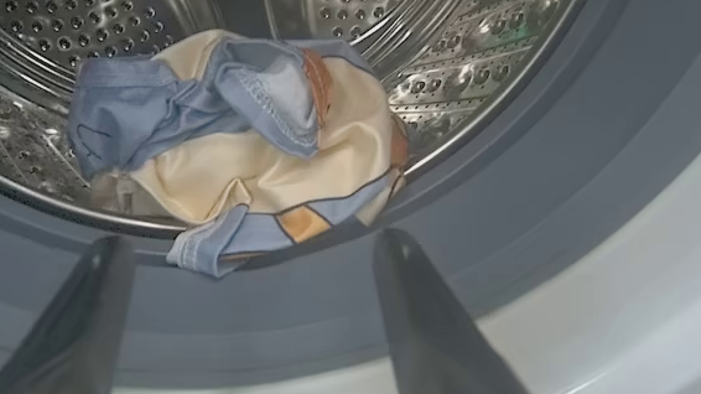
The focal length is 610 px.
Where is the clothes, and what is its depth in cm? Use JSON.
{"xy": [244, 136], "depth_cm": 26.0}
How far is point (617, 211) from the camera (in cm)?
18.9
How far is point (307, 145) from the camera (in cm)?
24.1
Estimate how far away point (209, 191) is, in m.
0.259
